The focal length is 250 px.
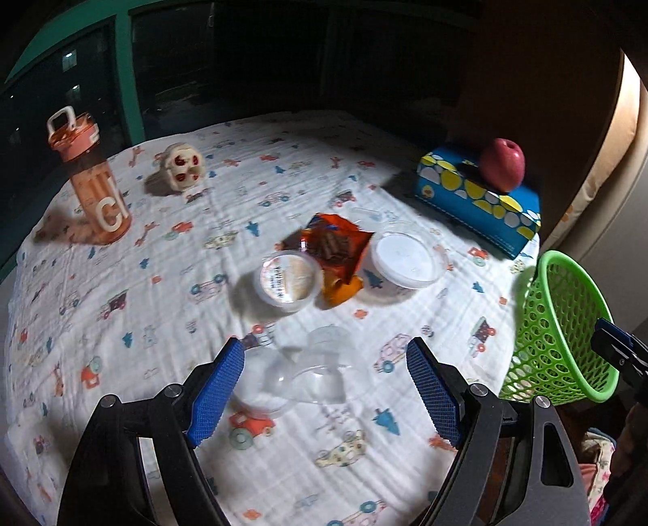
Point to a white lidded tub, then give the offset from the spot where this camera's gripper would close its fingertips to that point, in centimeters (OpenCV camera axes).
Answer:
(407,259), offset (9.9, -5.3, 15.0)

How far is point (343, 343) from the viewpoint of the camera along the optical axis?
0.790 feet

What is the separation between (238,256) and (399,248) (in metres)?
0.20

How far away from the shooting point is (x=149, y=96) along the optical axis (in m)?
0.73

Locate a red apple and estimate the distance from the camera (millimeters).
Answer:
(502, 164), 269 millimeters

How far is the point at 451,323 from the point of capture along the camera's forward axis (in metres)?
0.26

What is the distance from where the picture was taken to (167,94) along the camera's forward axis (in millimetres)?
782

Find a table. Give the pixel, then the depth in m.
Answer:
(122, 332), 0.216 m

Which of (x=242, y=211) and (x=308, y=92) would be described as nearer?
(x=242, y=211)

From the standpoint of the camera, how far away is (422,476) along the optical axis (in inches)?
6.11

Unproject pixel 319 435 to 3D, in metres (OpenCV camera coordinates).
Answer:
(-0.003, 0.137, 0.183)

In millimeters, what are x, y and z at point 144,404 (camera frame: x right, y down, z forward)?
(-62, 45, 61)

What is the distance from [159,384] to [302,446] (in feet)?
0.49

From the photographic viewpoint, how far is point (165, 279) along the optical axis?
0.27m

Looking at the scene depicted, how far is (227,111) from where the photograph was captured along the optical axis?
20.61 inches

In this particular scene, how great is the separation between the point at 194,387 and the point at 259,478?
15.3 centimetres

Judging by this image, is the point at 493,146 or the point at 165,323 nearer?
the point at 165,323

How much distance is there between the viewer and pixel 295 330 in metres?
0.25

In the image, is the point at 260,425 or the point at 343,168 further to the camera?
the point at 343,168
